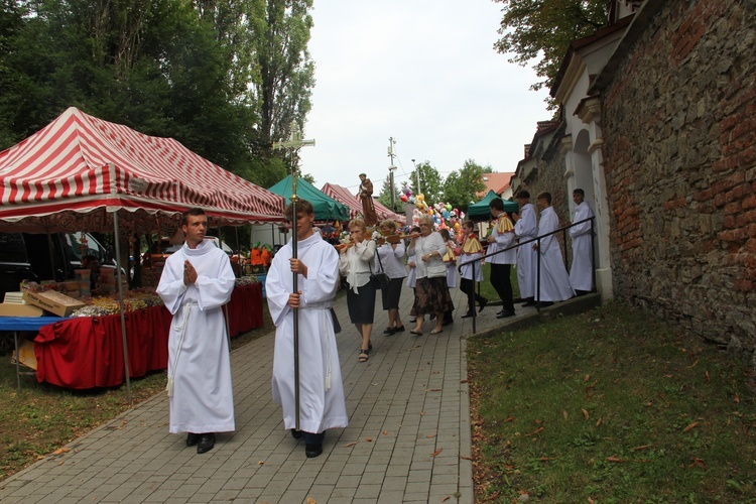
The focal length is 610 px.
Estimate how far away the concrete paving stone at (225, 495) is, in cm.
411.3
